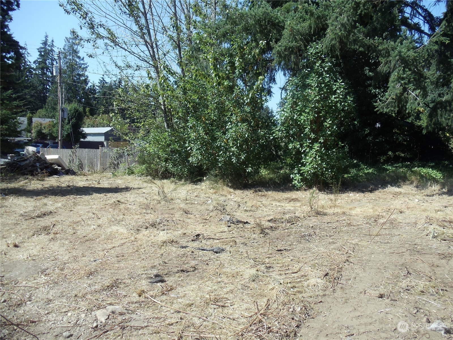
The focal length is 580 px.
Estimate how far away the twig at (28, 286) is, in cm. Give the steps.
Edges: (14, 285), (39, 287)
Physical size ≈ 28.7 cm
Size in the image = √((39 - 14)² + (287 - 285)²) = 25 px
Depth = focal length × physical size / size in the image = 580 × 28.7 / 25 = 665.8 cm
